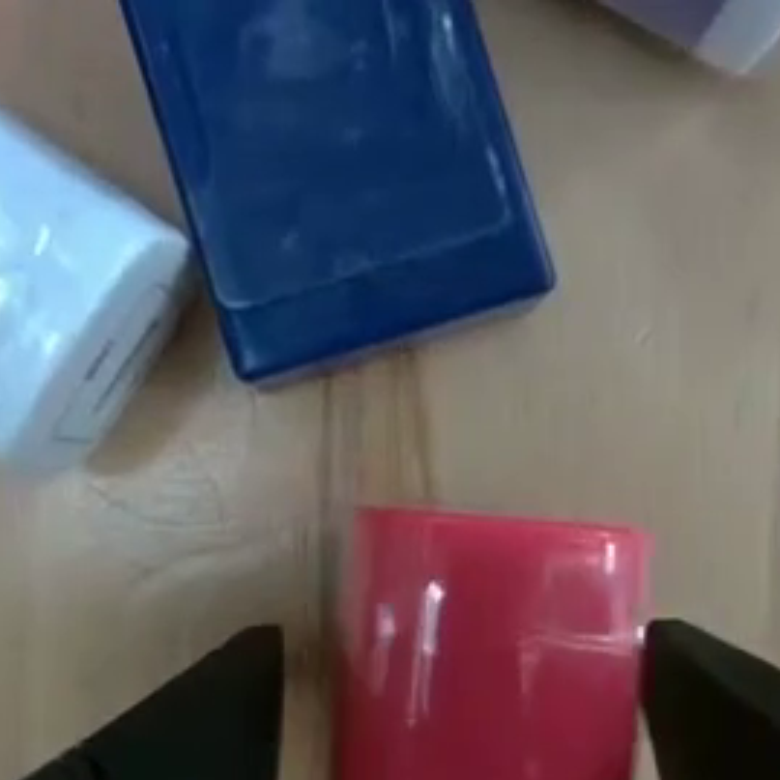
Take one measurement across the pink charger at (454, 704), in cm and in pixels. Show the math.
Physical span ≈ 3.0 cm
Endpoints: (336, 695), (637, 718)
Span in pixels = √((637 - 336)² + (718 - 695)²) = 302 px
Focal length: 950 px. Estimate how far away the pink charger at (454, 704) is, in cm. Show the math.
Depth = focal length · physical span / span in pixels = 950 · 3.0 / 302 = 9.4 cm
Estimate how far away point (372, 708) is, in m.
0.09
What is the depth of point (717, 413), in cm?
11.3
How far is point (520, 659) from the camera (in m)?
0.09
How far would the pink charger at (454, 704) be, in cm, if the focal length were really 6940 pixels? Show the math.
Depth = focal length · physical span / span in pixels = 6940 · 3.0 / 302 = 68.9 cm
